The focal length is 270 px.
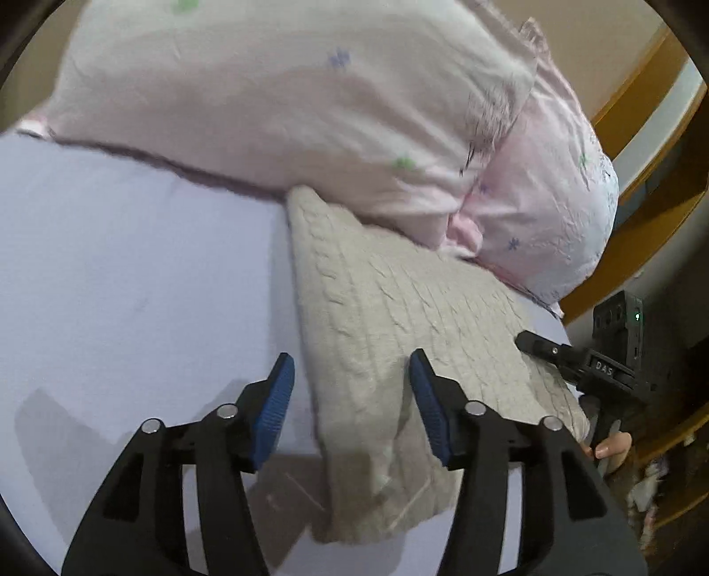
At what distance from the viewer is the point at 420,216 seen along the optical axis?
9.85 inches

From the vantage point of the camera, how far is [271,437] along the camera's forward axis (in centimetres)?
8.0

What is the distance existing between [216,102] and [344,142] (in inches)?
3.80

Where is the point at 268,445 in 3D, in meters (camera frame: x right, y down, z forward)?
(-0.027, 0.051, 0.076)

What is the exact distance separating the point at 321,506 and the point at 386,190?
230mm

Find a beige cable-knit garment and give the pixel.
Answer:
(399, 328)

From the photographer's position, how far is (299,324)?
0.167 metres

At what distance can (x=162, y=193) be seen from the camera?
0.508ft

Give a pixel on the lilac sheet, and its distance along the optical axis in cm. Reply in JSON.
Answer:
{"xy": [133, 275], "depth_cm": 11.9}

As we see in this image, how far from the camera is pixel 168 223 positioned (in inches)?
5.84

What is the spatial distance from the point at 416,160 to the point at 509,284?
0.969 feet

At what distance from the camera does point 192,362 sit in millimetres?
119

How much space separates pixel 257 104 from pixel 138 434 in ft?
0.609

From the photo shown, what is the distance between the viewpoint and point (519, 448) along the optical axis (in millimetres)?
61

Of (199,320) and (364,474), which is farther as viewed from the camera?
(199,320)

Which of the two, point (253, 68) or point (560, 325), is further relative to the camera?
point (560, 325)

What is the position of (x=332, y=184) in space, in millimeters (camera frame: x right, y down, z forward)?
(-15, -84, 208)

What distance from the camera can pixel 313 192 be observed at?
207 mm
